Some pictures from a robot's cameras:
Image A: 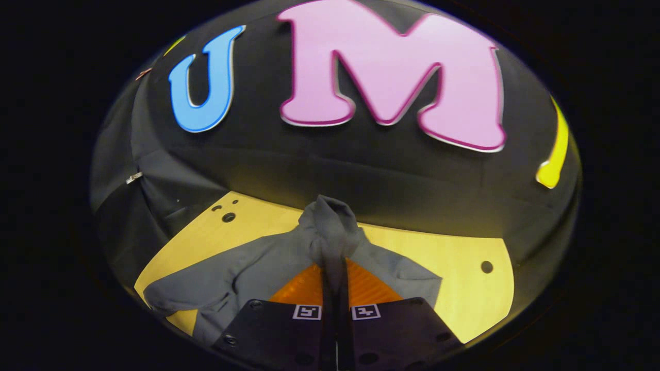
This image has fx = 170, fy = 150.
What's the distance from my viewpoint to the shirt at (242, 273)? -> 30.4cm.
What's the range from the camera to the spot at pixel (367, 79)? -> 16.9cm.
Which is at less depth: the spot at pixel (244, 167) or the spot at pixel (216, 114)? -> The spot at pixel (216, 114).
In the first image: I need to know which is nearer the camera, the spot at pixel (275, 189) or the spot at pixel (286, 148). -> The spot at pixel (286, 148).
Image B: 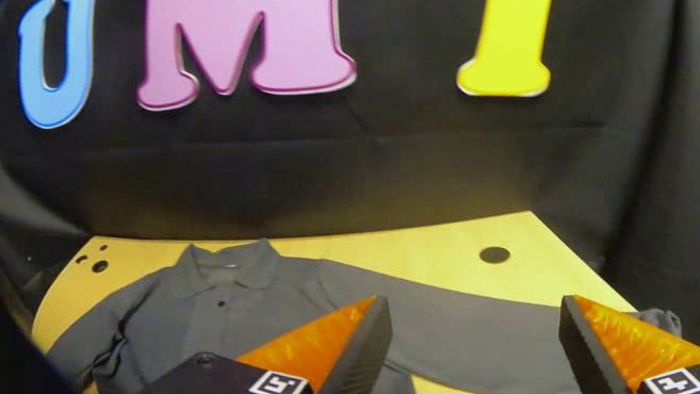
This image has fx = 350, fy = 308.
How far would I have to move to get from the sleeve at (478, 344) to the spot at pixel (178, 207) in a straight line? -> 57.3cm.
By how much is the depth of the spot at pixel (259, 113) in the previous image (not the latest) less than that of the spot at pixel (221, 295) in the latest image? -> 24.0cm.
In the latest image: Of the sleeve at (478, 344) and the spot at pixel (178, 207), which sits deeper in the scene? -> The spot at pixel (178, 207).
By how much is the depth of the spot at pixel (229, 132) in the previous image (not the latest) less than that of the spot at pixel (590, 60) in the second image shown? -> 15.1cm.
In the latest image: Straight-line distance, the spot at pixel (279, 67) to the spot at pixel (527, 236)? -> 52.3cm.
